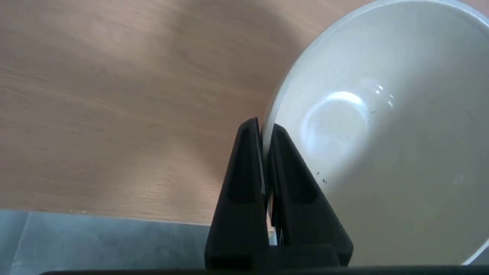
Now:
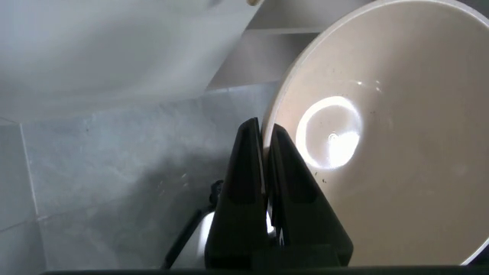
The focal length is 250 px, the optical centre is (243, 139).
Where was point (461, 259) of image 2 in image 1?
moved
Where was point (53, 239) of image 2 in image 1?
out of view
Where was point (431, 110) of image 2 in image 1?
out of view
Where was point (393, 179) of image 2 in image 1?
out of view
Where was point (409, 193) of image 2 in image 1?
out of view
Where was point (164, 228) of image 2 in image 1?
out of view
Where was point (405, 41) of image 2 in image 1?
out of view
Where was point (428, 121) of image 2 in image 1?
out of view
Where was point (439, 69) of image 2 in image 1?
out of view
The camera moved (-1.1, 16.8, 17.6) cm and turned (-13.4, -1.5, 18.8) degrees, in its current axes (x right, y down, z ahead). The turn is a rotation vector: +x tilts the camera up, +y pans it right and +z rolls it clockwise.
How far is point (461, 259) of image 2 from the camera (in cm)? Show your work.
In image 1: it moved, so can't triangulate
Depth by eye ≈ 12.8 cm
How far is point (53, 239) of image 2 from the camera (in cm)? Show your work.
In image 1: out of view, so can't triangulate
Depth by eye ≈ 60.0 cm
